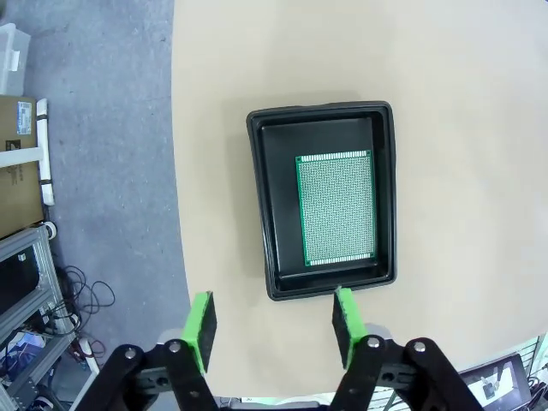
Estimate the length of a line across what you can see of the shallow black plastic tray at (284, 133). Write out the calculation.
True span ≈ 13.4 cm
Edge pixels: (259, 206), (395, 189)
Span in the image = √((395 − 259)² + (206 − 189)²) = 137 px
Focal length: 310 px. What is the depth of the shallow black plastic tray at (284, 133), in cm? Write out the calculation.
Distance from the camera = focal length × true span / span in the image = 310 × 13.4 / 137 = 30.3 cm
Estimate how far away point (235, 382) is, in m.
0.376
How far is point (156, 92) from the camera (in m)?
1.089
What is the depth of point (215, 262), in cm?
33.3
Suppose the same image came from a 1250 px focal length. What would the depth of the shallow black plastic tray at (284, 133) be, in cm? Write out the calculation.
Distance from the camera = focal length × true span / span in the image = 1250 × 13.4 / 137 = 122.3 cm
